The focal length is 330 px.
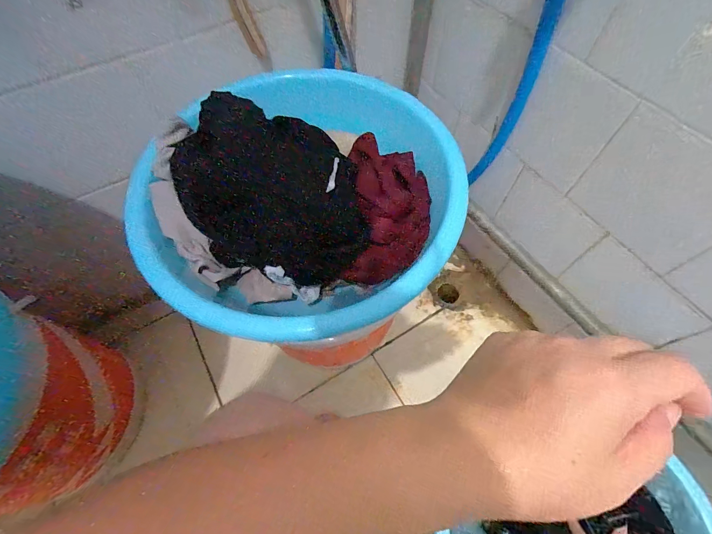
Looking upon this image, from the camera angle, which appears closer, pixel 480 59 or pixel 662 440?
pixel 662 440

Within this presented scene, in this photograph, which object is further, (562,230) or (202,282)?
(562,230)

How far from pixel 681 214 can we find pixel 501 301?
1.235ft

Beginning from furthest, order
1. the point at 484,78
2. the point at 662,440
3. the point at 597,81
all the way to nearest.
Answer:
the point at 484,78, the point at 597,81, the point at 662,440

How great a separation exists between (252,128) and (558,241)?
18.56 inches

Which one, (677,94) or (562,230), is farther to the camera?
(562,230)

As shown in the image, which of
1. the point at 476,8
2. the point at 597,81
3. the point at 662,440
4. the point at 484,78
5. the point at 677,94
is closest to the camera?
the point at 662,440

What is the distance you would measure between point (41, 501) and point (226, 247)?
27.8 centimetres

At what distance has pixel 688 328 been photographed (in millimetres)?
413

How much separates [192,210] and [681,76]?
485 mm

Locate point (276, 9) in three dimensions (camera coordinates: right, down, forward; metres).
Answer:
(-0.104, -0.335, 0.431)

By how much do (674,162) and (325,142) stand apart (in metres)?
0.376

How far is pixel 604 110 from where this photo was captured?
38.5cm

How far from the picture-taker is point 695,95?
31.3cm

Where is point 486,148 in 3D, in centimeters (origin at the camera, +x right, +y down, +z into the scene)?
(22.1, -20.1, 56.5)

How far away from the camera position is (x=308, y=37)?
476mm

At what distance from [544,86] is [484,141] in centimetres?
14.0

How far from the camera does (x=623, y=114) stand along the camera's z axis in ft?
1.214

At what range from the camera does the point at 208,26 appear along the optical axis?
44.4 centimetres

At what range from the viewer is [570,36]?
14.55 inches

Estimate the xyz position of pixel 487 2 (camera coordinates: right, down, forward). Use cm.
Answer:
(18.0, -36.2, 45.5)

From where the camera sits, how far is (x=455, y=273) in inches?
29.14

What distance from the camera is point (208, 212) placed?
0.335 m
